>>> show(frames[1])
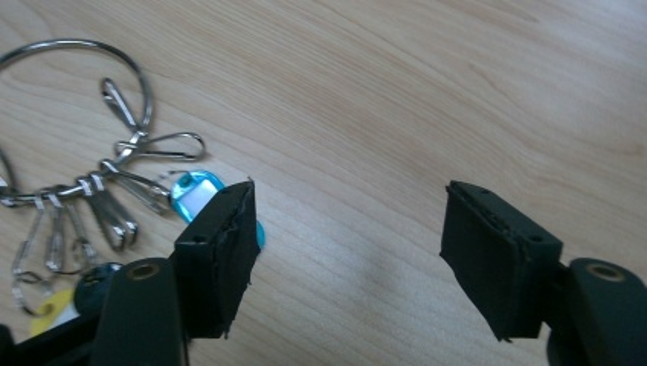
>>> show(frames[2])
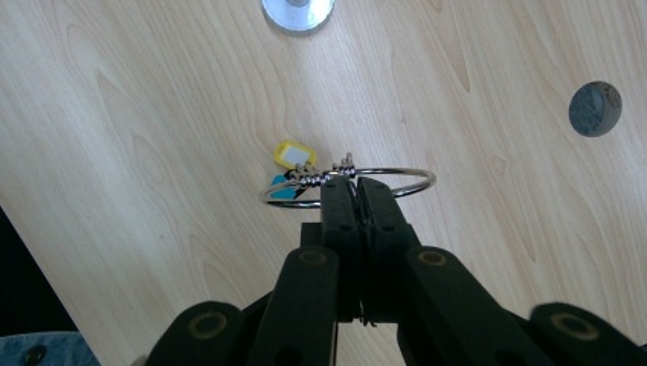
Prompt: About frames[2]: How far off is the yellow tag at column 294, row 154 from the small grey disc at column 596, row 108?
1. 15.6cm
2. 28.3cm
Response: 2. 28.3cm

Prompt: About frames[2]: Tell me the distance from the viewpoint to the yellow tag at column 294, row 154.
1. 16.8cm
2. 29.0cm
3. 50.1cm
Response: 2. 29.0cm

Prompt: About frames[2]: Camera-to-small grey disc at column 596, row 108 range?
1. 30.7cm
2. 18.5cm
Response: 1. 30.7cm

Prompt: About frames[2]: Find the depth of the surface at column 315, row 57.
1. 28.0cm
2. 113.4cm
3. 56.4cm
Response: 1. 28.0cm

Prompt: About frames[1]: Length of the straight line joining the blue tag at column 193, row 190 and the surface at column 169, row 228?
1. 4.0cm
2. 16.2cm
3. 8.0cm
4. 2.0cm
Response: 4. 2.0cm

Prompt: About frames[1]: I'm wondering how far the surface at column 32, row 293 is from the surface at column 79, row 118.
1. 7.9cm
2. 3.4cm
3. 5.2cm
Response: 1. 7.9cm

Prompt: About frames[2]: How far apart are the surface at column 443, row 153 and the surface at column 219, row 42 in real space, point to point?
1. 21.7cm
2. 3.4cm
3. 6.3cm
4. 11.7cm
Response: 1. 21.7cm

